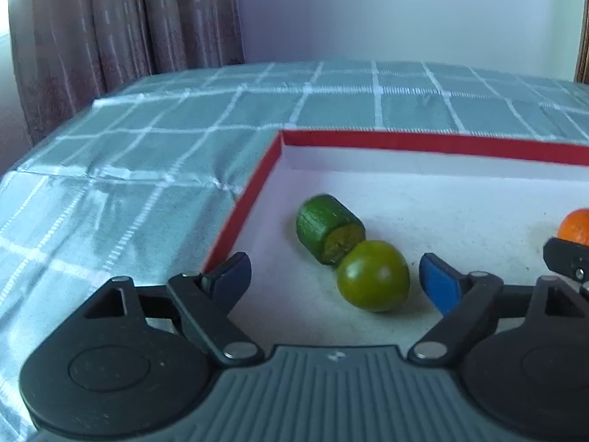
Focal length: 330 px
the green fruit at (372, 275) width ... 3.4 centimeters.
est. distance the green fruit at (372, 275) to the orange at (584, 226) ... 13.4 centimeters.
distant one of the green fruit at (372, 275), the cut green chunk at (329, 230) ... The cut green chunk.
